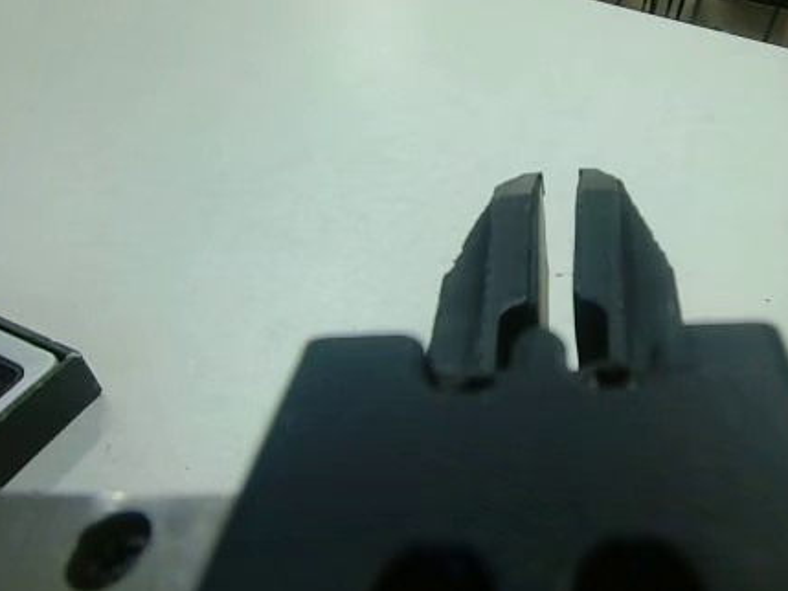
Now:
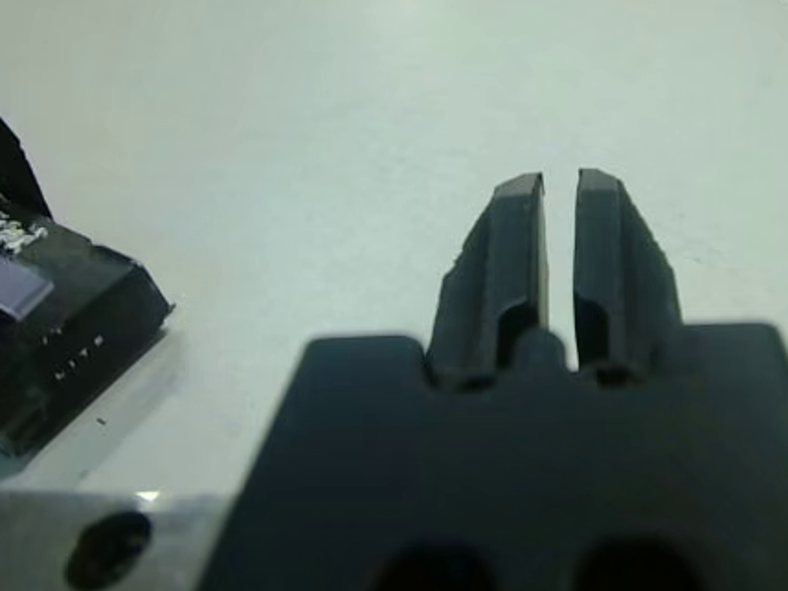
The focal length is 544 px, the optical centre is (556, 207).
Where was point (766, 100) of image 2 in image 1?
[709, 132]
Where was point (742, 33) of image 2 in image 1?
[688, 68]
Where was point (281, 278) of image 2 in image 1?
[222, 337]
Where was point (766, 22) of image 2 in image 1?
[711, 57]
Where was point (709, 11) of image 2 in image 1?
[656, 48]
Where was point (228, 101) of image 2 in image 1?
[174, 160]
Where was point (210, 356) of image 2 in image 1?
[147, 421]
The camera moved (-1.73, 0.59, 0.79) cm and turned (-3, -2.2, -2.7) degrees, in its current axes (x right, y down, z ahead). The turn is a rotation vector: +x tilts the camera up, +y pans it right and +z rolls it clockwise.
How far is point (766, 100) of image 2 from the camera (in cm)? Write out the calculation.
Same point in image 1: (709, 132)
Lens distortion: small
Corrected for the turn = (709, 132) rotated by (3, 2.2, 2.7) degrees = (737, 110)
Disparity in x = 737 - 766 = -29 px
Pixels from centre = 737 - 556 = 181 px
Depth = (focal length * move right - pixels from centre * move ahead) / disparity = (544 * (-1.73) - 181 * 0.79) / (-29) = (-941.12 - 142.99) / (-29) = -1084.11 / (-29) = 37.4 cm
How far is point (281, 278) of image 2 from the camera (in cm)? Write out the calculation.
Same point in image 1: (222, 337)
Lens distortion: small
Corrected for the turn = (222, 337) rotated by (3, 2.2, 2.7) degrees = (248, 290)
Disparity in x = 248 - 281 = -33 px
Pixels from centre = 248 - 556 = -308 px
Depth = (focal length * move right - pixels from centre * move ahead) / disparity = (544 * (-1.73) - (-308) * 0.79) / (-33) = (-941.12 - (-243.32)) / (-33) = -697.8 / (-33) = 21.1 cm
